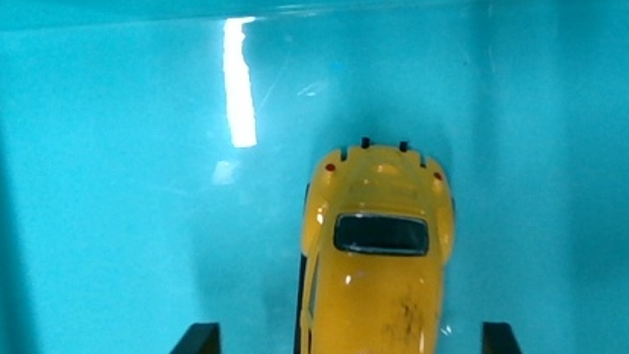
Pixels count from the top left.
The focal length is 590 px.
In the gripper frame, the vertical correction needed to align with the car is 1.6 centimeters up.
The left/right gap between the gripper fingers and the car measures 0.5 centimeters to the right.
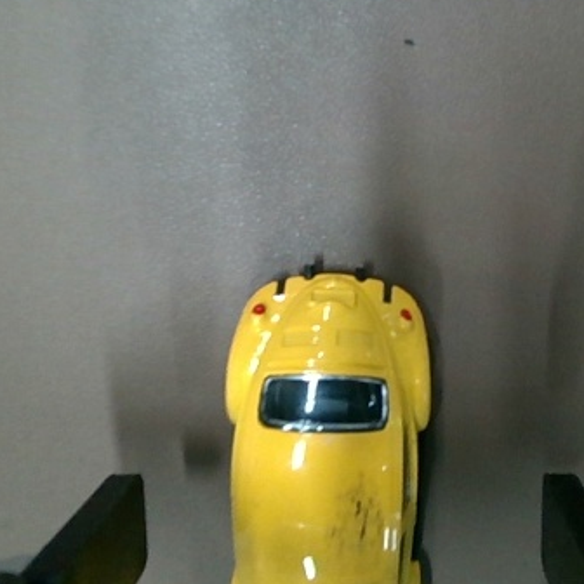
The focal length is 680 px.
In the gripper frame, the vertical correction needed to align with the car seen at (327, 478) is 1.6 centimeters up.
